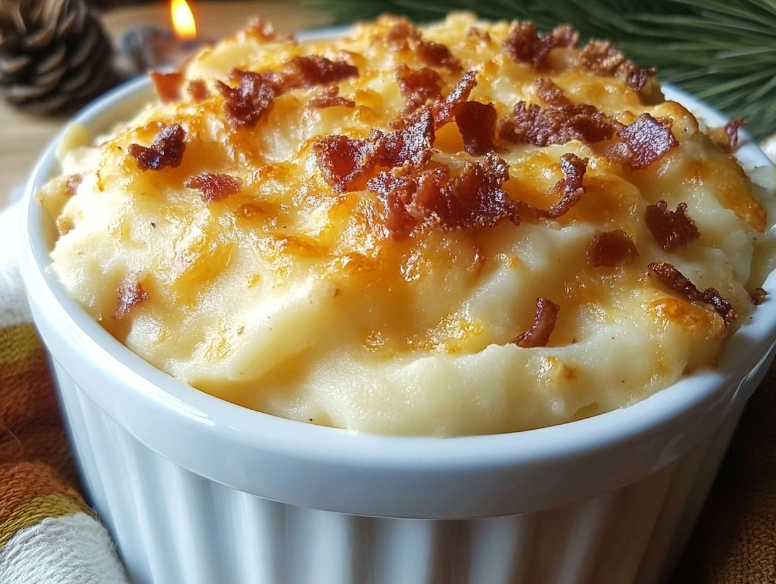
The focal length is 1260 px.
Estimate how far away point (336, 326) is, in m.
0.198
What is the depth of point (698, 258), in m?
0.215
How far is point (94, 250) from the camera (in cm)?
21.7
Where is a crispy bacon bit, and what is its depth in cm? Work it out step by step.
Pixel: (446, 196)
Endpoints: (382, 201), (505, 193)
Size in pixels = √((505 - 382)² + (201 - 193)²) = 123 px
Physical size ≈ 2.0 cm
Distance = focal length × physical size / size in pixels = 1260 × 2.0 / 123 = 20.5 cm
